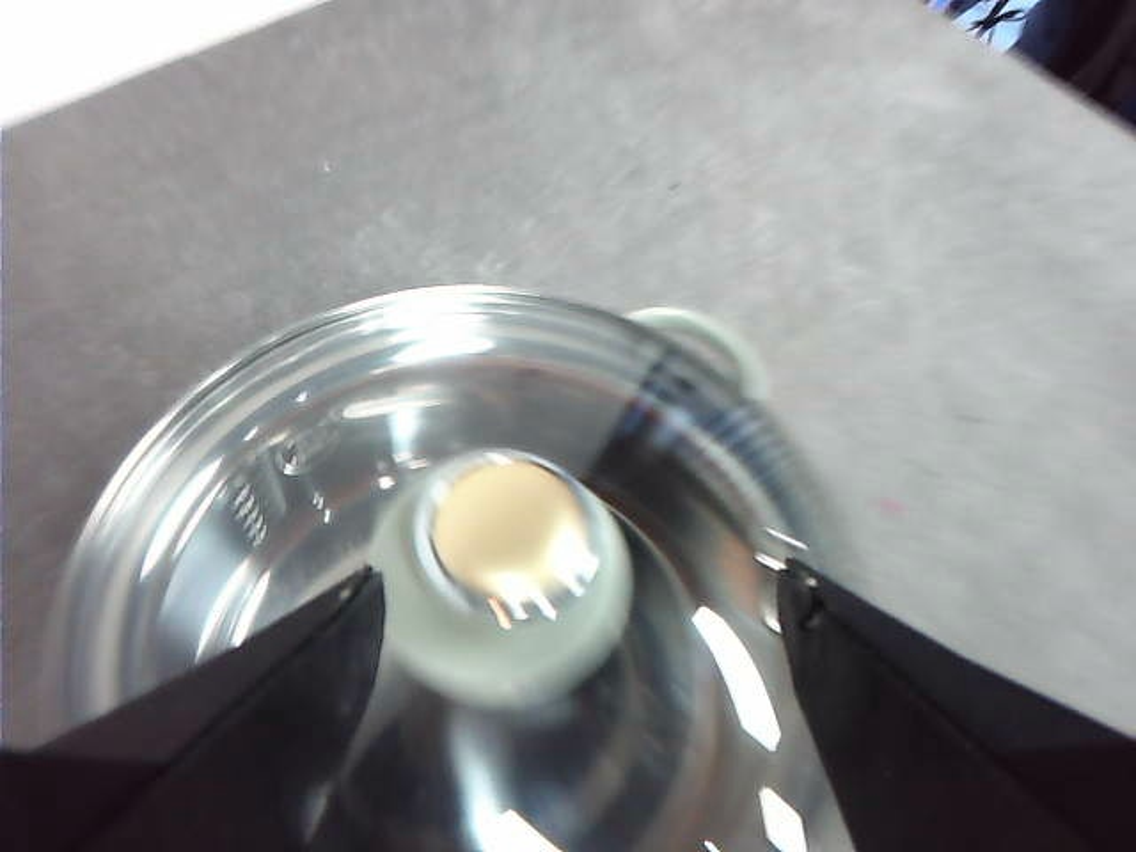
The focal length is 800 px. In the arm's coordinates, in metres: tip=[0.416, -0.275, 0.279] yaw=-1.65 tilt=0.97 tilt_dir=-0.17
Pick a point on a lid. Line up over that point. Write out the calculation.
Lid: at (570, 501)
Where the gripper would land: (504, 833)
Error right in the image ≈ 0.005 m
Error up in the image ≈ 0.050 m
Image right, in the arm's axes = (cos(yaw), sin(yaw)) = (cos(-1.65), sin(-1.65)) = (-0.079, -0.997)
Image up, in the arm's axes = (-sin(yaw), cos(yaw)) = (0.997, -0.079)
Move = error right × image right + error up × image up = 0.005 × (-0.079, -0.997) + 0.050 × (0.997, -0.079) = (0.049, -0.009) m
New position = tip + move = (0.416, -0.275) + (0.049, -0.009) = (0.465, -0.284) m
Length of the move = √(0.049² + (-0.009)²) = 0.050 m
Lined up already (within 0.02 m)? 0.050 ≥ 0.02, so no
